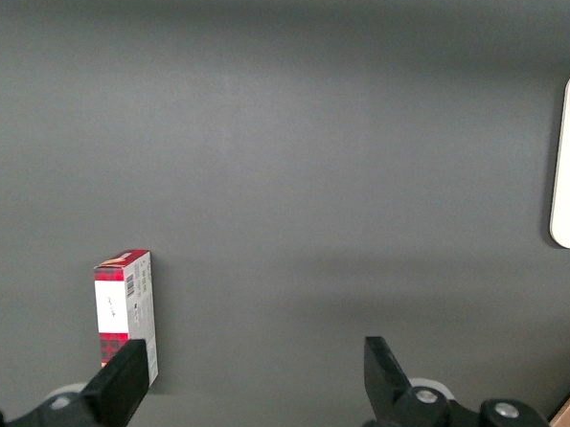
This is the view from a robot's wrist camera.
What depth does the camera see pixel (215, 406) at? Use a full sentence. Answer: Measured from the camera, pixel (215, 406) is 0.588 m away.
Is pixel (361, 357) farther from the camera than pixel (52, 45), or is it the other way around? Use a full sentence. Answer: Between pixel (361, 357) and pixel (52, 45), the object deeper in the scene is pixel (361, 357).
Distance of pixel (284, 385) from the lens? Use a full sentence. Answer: Pixel (284, 385) appears at a camera distance of 0.585 m.
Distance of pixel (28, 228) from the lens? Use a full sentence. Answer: From the look of it, pixel (28, 228) is 0.549 m from the camera.
